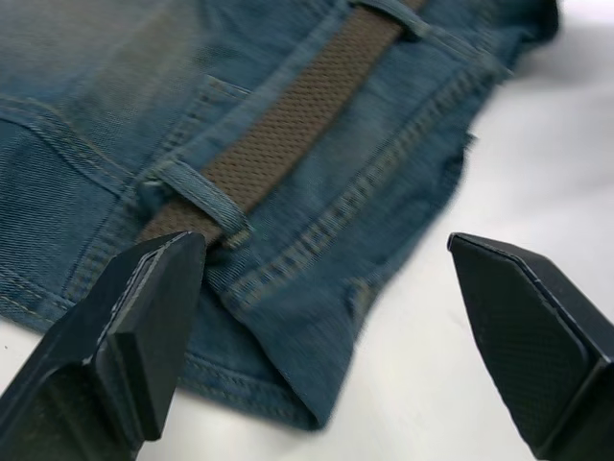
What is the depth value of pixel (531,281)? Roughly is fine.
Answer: Estimated at 7 cm.
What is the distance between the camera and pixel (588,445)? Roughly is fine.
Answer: Roughly 6 cm from the viewpoint.
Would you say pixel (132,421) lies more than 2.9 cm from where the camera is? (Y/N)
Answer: Y
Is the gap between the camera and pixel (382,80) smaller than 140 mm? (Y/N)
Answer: N
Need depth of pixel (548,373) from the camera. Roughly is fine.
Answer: I'd say 7 cm.
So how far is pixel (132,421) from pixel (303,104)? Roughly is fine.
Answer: Estimated: 17 cm.
